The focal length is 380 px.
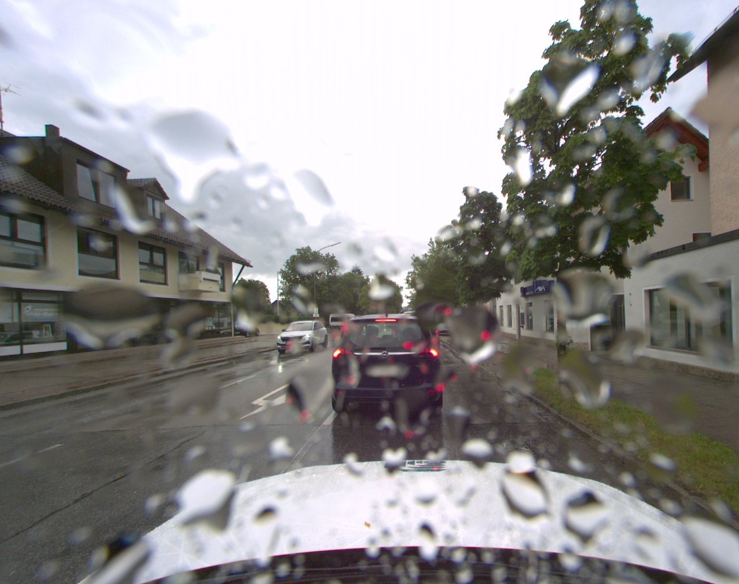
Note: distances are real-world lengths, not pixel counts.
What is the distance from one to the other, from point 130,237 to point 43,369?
8718mm

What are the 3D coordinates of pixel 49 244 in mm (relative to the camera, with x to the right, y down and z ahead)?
(-12686, -1794, 16852)

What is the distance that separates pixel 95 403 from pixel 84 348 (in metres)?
12.6

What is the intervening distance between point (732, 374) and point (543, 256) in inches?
174

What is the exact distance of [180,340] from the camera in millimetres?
24388

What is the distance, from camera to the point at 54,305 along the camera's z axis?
17147mm

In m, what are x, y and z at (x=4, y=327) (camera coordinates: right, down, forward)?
(-15.10, 1.57, 17.56)

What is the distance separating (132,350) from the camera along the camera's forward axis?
1891 cm

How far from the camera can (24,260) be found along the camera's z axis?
16.2 metres

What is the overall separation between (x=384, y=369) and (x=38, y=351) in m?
16.6

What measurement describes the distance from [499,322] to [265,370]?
23089 millimetres

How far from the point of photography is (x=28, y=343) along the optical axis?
15.6 m

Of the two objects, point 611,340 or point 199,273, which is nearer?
point 611,340

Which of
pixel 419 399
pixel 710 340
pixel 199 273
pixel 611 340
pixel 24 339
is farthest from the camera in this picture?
pixel 199 273

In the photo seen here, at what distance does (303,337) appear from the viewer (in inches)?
770

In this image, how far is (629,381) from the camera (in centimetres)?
757

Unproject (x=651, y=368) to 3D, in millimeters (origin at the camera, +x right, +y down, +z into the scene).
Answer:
(7434, 1980, 9004)

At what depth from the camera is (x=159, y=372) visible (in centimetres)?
1304

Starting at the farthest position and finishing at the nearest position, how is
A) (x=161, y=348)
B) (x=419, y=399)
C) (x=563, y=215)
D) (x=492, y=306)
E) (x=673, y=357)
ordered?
(x=492, y=306), (x=161, y=348), (x=673, y=357), (x=563, y=215), (x=419, y=399)

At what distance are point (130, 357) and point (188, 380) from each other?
30.0 ft

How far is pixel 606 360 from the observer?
1108 centimetres

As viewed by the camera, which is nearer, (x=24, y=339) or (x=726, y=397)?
(x=726, y=397)
